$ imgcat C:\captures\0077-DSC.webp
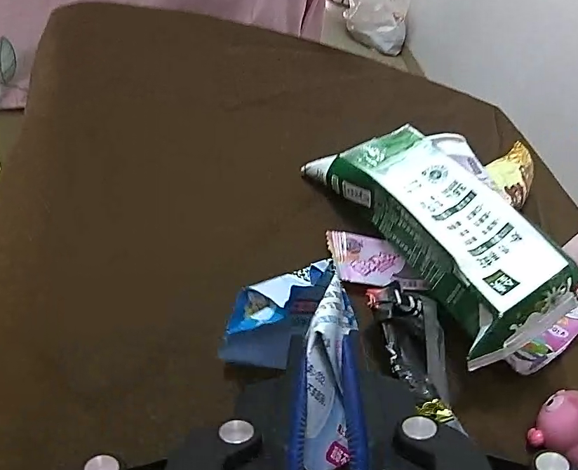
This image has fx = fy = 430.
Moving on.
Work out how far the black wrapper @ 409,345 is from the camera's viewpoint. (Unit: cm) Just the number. 18.0
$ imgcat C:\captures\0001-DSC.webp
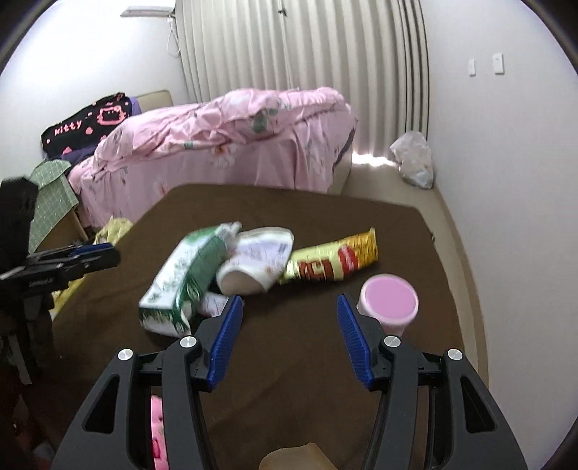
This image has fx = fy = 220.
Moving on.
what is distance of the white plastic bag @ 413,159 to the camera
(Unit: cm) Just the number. 143.1
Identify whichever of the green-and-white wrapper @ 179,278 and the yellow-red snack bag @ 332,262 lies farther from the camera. yellow-red snack bag
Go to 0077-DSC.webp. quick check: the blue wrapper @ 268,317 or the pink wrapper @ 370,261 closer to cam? blue wrapper
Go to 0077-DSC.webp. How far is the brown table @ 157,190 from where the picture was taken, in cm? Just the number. 21.7
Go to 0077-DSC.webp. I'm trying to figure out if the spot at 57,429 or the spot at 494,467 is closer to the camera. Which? spot at 494,467
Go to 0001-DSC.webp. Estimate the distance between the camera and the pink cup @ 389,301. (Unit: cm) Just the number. 15.7
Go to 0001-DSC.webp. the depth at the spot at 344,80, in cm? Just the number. 165.1
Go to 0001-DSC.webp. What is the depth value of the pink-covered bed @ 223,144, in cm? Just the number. 51.5
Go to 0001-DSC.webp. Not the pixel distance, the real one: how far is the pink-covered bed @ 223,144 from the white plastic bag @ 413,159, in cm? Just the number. 149.0
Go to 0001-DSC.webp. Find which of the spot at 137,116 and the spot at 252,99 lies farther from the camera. spot at 137,116
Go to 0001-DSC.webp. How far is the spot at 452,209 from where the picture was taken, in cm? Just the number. 109.6
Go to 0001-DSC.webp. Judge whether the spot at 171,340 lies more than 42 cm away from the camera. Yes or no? No.
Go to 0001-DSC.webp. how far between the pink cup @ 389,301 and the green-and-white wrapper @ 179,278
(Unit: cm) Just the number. 18.8
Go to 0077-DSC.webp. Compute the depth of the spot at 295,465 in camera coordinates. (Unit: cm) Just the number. 6.9
